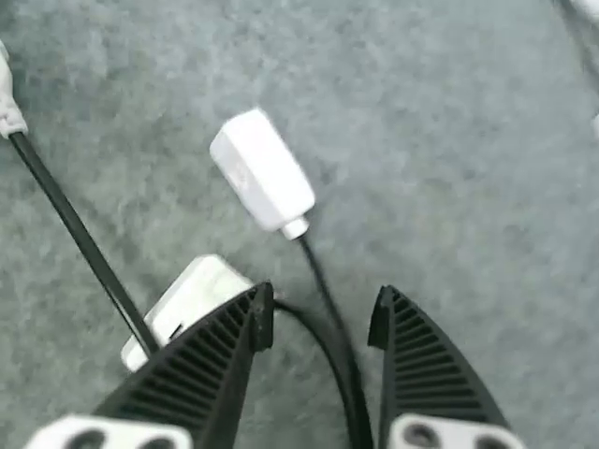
true length of the plug located at <250, 153> (centimetres):
6
lens-to-white connector located at <11, 117> distance (centimetres):
16
direct distance the white connector located at <11, 117>–the plug located at <250, 153> (centimetres):
9
